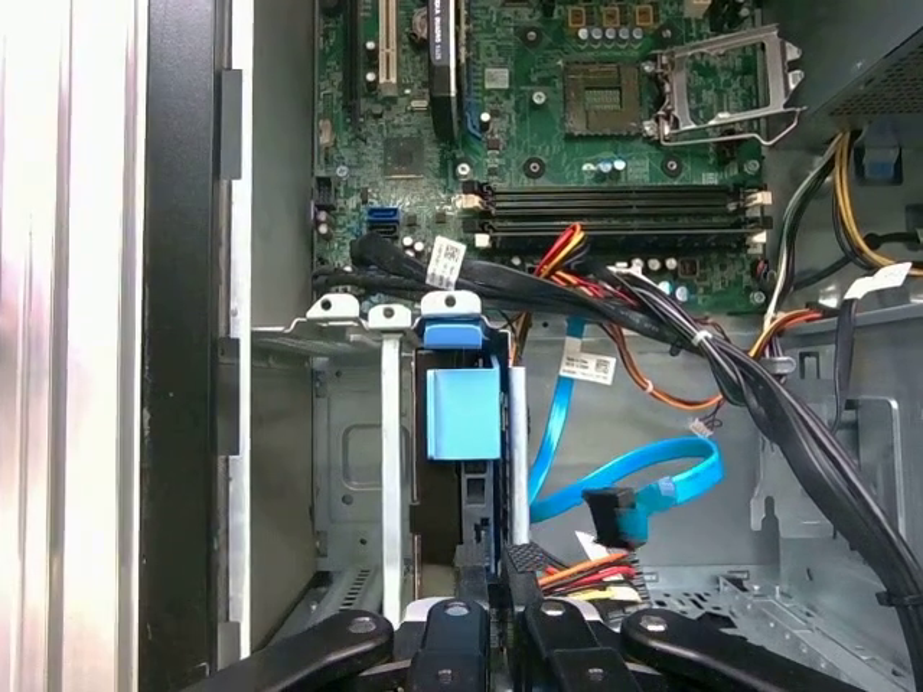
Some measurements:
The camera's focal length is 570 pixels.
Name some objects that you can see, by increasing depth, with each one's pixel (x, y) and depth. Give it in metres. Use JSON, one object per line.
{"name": "black cable bundle", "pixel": [821, 464], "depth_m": 0.199}
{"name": "black cable bundle", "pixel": [847, 316], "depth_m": 0.233}
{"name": "black RAM slot", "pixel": [724, 201], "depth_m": 0.301}
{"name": "black RAM slot", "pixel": [668, 191], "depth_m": 0.304}
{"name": "metal CPU socket bracket", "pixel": [674, 124], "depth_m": 0.308}
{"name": "green motherboard", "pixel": [558, 94], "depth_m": 0.314}

